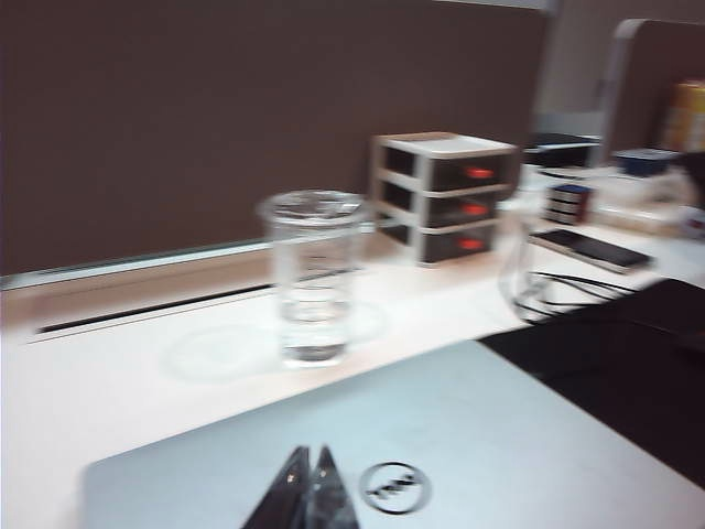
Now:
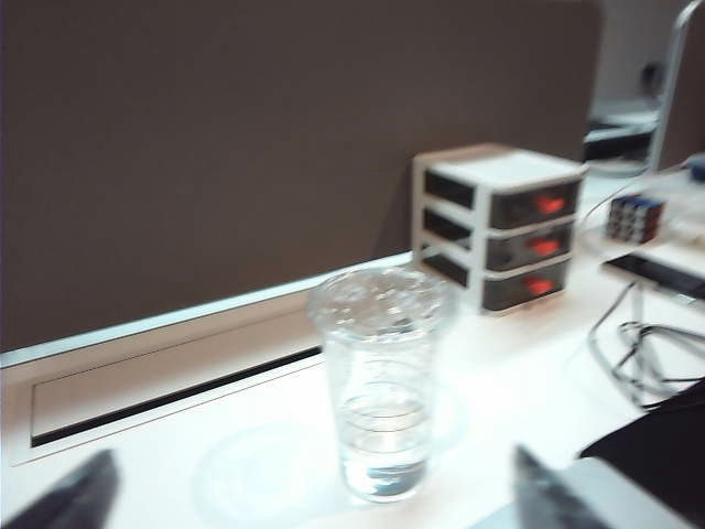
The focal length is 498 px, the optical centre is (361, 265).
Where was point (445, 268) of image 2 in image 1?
[395, 231]
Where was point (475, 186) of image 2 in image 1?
[417, 153]
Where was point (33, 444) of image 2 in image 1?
[41, 330]
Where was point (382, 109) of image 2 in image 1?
[344, 94]
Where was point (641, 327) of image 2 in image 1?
[547, 275]
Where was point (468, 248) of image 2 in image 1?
[411, 211]
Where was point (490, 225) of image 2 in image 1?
[429, 188]
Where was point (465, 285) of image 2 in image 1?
[406, 242]
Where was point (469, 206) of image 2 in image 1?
[413, 174]
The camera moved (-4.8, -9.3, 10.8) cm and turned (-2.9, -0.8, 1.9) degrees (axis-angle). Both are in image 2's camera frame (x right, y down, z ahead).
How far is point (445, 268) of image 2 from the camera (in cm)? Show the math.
Match in image 1: (395, 231)
Lens distortion: small
Corrected for the turn = (395, 231) rotated by (2.9, 0.8, -1.9) degrees = (401, 204)
Parallax in y = 204 − 268 = -64 px
Pixels from centre = 204 − 265 = -61 px
Depth = (focal length × move down − pixels from centre × move ahead) / parallax = (498 × (-9.3) − (-61) × 10.8) / (-64) = (-4631.4 − (-658.8)) / (-64) = -3972.6 / (-64) = 62.1 cm
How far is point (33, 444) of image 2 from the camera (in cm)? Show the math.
Match in image 1: (41, 330)
Lens distortion: small
Corrected for the turn = (41, 330) rotated by (2.9, 0.8, -1.9) degrees = (54, 314)
Parallax in y = 314 − 444 = -130 px
Pixels from centre = 314 − 265 = 49 px
Depth = (focal length × move down − pixels from centre × move ahead) / parallax = (498 × (-9.3) − 49 × 10.8) / (-130) = (-4631.4 − 529.2) / (-130) = -5160.6 / (-130) = 39.7 cm
